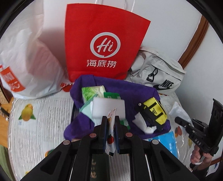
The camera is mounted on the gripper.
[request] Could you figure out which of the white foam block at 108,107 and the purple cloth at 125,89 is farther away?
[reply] purple cloth
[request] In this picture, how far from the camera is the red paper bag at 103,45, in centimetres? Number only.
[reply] 21
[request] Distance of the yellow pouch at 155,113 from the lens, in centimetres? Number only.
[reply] 29
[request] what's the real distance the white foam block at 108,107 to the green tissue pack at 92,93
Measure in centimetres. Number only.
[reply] 8
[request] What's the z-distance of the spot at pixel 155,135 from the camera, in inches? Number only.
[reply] 9
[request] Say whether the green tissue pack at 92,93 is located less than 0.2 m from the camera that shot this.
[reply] Nope
